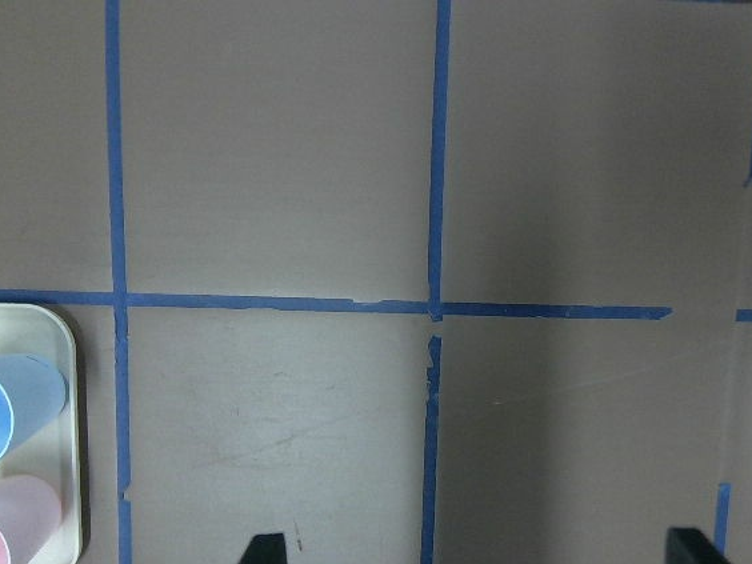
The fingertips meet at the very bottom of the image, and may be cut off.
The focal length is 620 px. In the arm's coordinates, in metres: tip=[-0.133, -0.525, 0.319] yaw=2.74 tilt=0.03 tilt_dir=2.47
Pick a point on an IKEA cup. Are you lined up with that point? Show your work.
IKEA cup: pixel (28, 383)
Going straight down, the gripper lands at: (430, 349)
Error right in the picture ≈ -0.274 m
Error up in the picture ≈ -0.011 m
Picture right, in the arm's axes = (cos(yaw), sin(yaw)) = (cos(2.74), sin(2.74)) = (-0.920, 0.391)
Picture up, in the arm's axes = (-sin(yaw), cos(yaw)) = (-0.391, -0.920)
Move = error right × picture right + error up × picture up = -0.274 × (-0.920, 0.391) + (-0.011) × (-0.391, -0.920) = (0.256, -0.097) m
Goal = tip + move = (-0.133, -0.525) + (0.256, -0.097) = (0.123, -0.622) m
Length of the move = √(0.256² + (-0.097)²) = 0.274 m
Lined up (within 0.02 m)? 0.274 ≥ 0.02, so no
